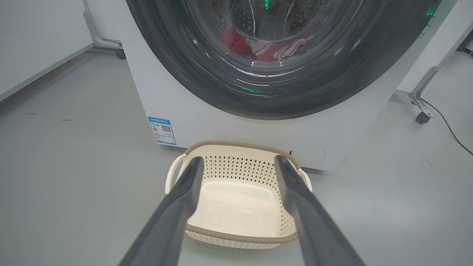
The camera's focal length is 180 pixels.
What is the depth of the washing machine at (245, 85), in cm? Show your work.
Real size ≈ 57.5 cm
Edges: (136, 85), (398, 85)
Apparent size = 398 − 136 = 262 px
Depth = focal length × real size / apparent size = 180 × 57.5 / 262 = 39.5 cm
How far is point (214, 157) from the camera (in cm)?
48.3
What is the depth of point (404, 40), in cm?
25.8
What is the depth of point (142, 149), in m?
0.597
